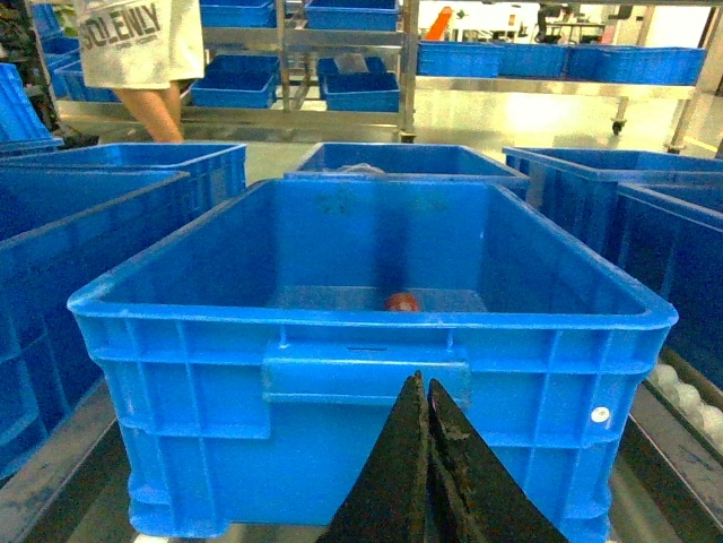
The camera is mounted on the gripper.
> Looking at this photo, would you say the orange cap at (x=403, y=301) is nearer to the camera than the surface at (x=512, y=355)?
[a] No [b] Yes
[a]
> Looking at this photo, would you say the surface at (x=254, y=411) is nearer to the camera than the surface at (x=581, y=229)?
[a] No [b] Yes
[b]
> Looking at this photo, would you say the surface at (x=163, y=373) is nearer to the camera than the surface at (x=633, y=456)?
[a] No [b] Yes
[b]
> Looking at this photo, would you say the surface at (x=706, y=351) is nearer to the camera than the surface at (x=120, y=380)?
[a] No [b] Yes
[a]
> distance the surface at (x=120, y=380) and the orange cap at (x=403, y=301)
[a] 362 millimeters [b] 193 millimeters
[a]
